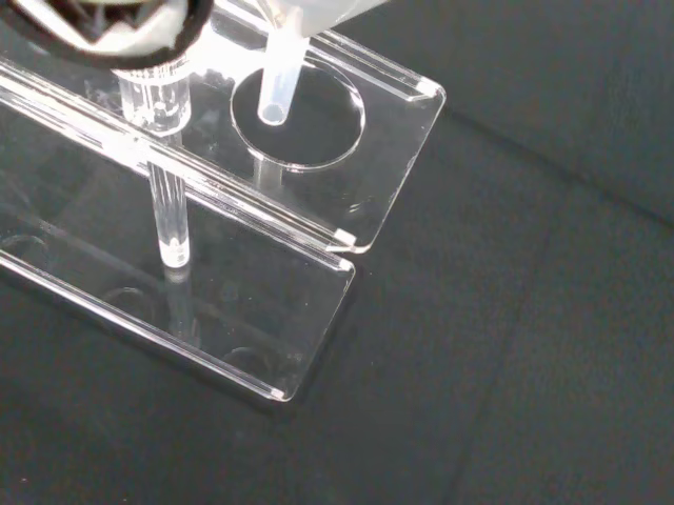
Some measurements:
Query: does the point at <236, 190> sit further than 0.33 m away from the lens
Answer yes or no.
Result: no
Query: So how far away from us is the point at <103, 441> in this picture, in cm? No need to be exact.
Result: It's 34 cm away.
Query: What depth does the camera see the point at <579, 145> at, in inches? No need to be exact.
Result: Depth: 19 in.
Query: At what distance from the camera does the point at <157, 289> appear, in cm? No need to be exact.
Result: Maybe 38 cm.
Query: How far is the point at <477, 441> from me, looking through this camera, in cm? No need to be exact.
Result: About 38 cm from the camera.
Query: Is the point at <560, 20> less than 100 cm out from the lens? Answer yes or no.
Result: yes
